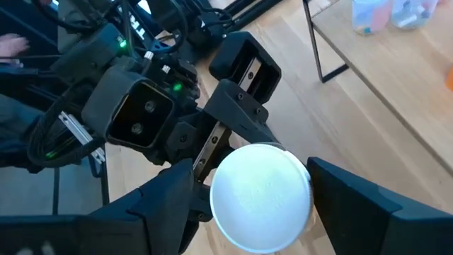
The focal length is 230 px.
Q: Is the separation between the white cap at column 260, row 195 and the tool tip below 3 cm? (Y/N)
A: Y.
